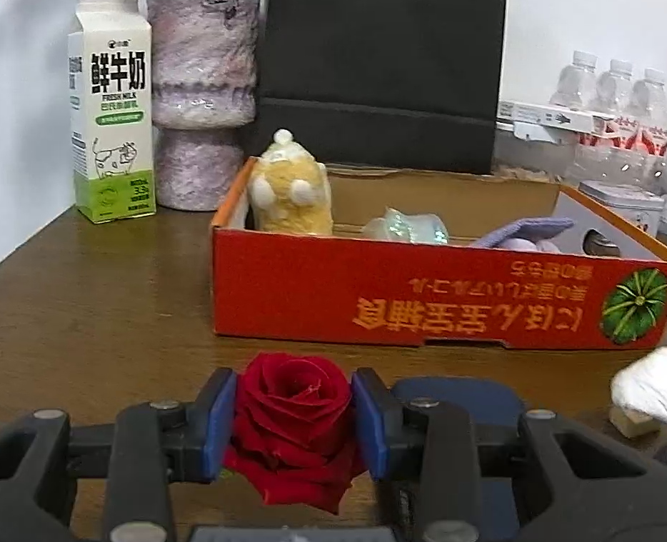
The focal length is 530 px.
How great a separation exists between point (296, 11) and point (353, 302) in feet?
1.099

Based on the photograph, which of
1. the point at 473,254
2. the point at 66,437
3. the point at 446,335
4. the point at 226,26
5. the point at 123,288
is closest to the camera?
the point at 66,437

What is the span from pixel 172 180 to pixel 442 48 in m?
0.319

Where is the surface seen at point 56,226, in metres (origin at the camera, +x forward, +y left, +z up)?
(0.490, 0.282, 0.044)

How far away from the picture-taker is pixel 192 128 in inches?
20.23

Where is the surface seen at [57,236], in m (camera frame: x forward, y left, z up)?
(0.463, 0.265, 0.031)

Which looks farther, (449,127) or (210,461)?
(449,127)

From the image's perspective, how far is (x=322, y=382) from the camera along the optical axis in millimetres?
143

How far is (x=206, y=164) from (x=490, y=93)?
0.311m

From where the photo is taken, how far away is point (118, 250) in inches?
17.43

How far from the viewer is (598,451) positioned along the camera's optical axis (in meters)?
0.084

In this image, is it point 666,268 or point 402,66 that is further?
point 402,66

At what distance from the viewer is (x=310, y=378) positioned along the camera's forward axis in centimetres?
14.7

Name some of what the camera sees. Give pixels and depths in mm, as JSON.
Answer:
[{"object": "milk carton", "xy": [113, 110], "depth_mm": 471}, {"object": "red cardboard box", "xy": [442, 303], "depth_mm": 318}, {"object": "black paper bag", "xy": [385, 49], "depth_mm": 511}]

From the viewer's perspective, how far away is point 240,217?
1.222ft

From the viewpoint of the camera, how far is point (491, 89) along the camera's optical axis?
0.522 m

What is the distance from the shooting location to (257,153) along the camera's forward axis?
0.543 m

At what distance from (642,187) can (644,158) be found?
0.041 metres
